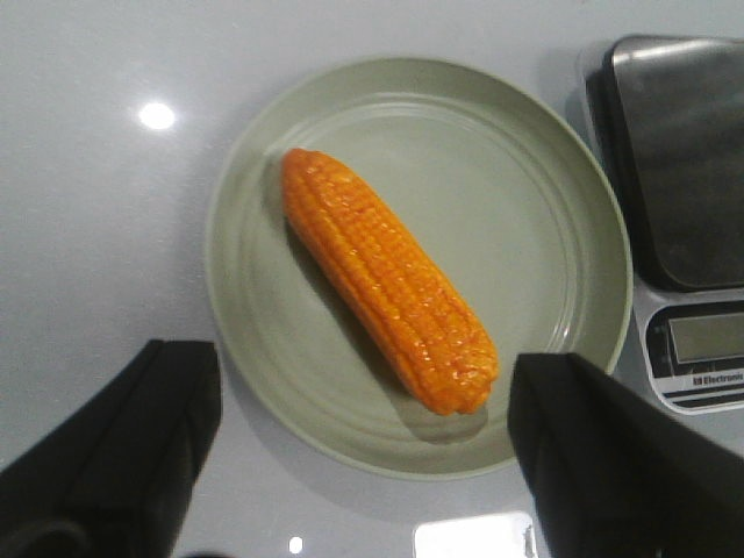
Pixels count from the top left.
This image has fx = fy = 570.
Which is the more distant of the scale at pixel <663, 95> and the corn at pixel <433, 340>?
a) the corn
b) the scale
b

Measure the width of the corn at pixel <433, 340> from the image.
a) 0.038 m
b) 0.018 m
a

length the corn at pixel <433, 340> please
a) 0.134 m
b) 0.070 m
a

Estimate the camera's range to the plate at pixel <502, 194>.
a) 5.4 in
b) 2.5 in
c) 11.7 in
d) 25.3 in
c

